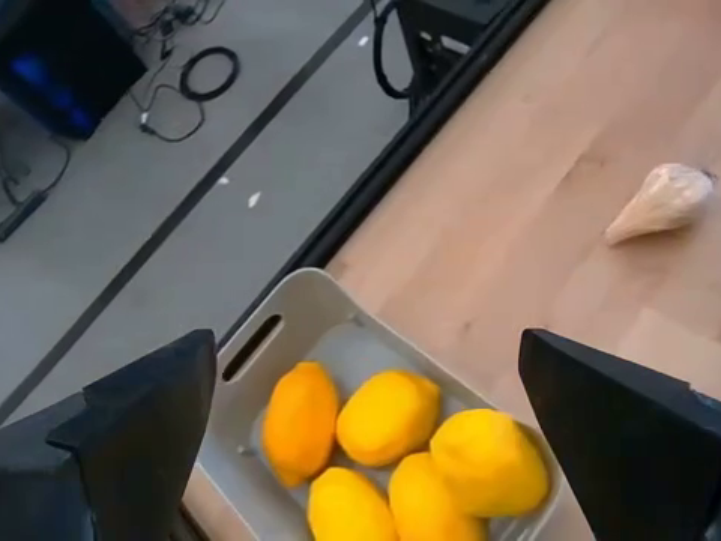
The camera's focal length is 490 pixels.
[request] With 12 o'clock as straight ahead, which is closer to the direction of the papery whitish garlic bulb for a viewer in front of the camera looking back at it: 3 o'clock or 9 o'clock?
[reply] 9 o'clock.
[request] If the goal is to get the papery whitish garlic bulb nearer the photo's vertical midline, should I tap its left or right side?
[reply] Right.
